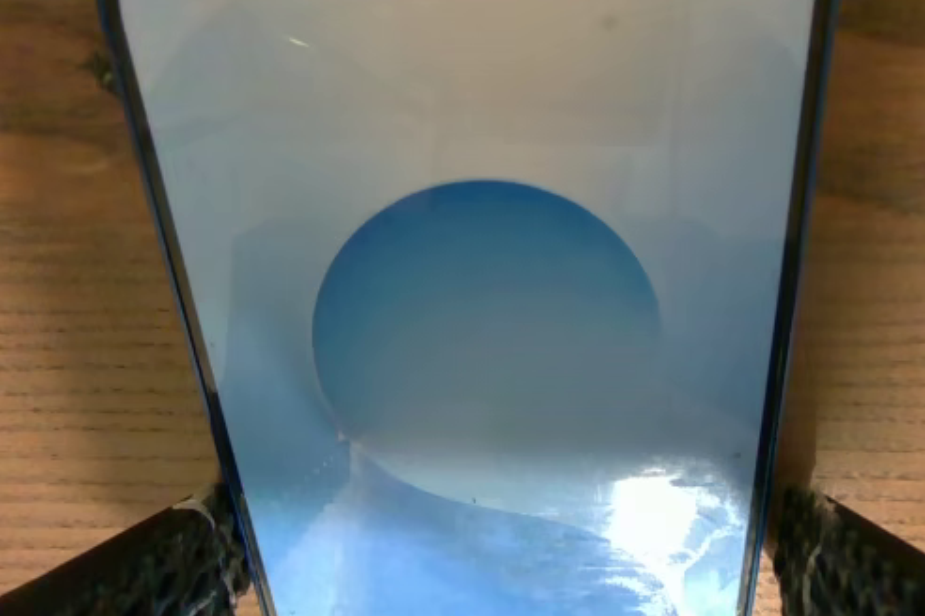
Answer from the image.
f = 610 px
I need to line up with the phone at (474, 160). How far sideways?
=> Left: 4 mm
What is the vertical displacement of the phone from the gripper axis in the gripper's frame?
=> Up: 57 mm
